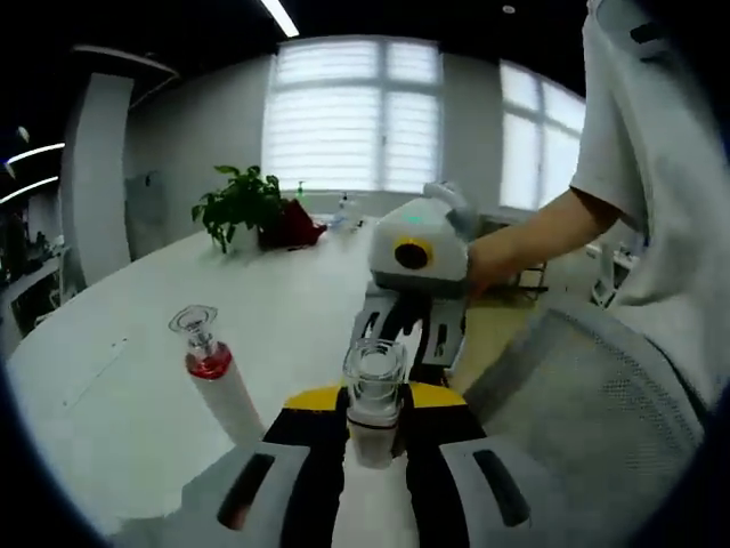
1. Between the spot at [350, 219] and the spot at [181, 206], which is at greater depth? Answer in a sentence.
It's the spot at [181, 206].
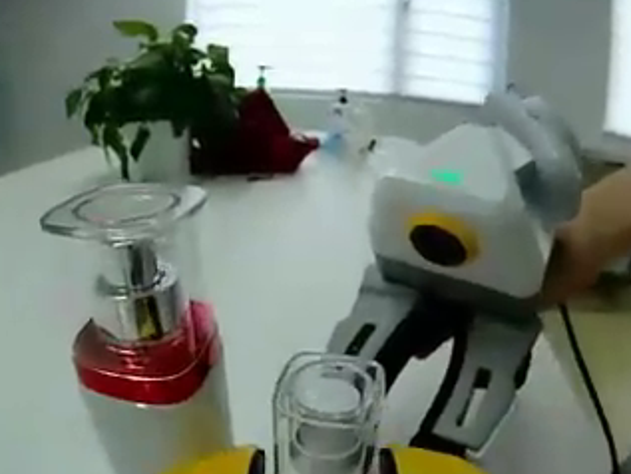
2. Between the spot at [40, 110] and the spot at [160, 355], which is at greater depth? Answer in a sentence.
It's the spot at [40, 110].
